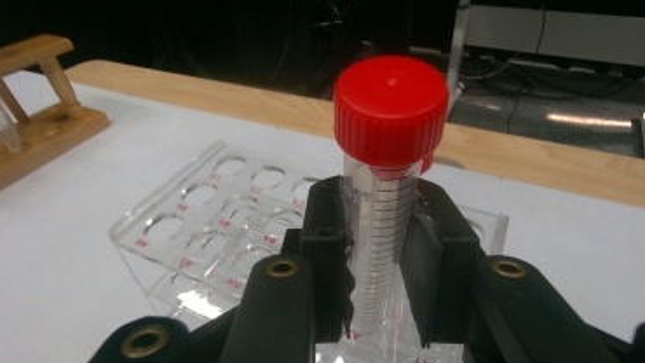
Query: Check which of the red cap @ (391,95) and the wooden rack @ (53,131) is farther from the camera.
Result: wooden rack
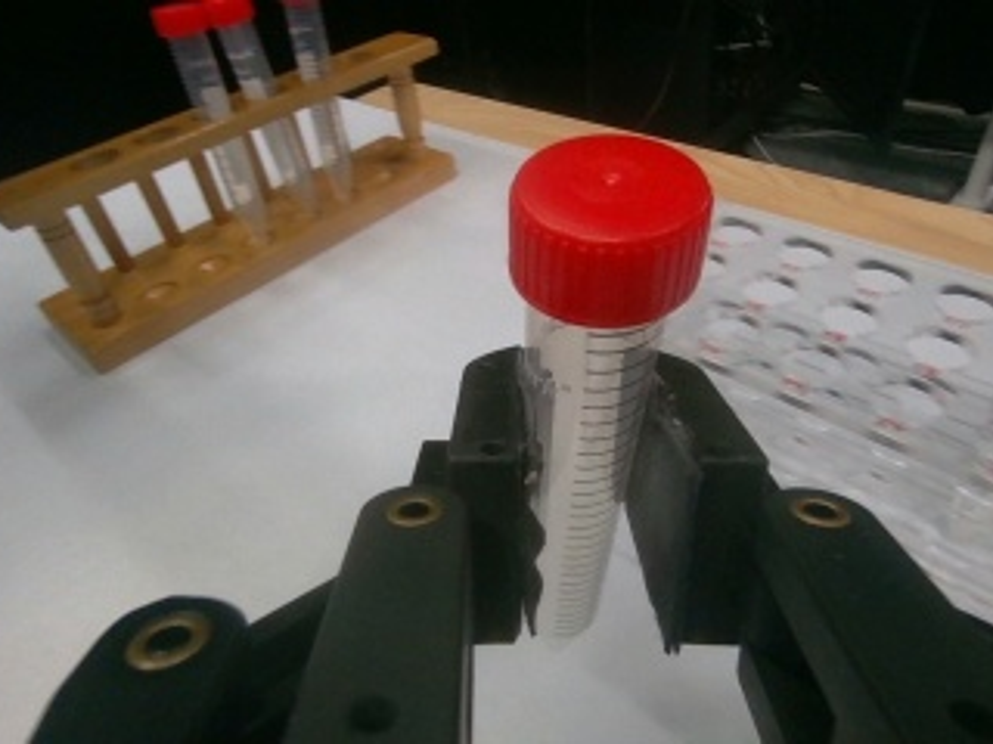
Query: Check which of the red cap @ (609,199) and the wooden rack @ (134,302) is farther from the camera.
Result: wooden rack
